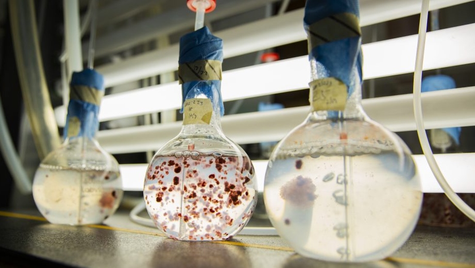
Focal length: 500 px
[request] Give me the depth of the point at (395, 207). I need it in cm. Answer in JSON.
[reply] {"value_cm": 34.8}
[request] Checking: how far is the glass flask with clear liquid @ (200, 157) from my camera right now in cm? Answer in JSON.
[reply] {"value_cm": 43.6}
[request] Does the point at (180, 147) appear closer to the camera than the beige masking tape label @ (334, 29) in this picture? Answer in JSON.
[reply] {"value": false}
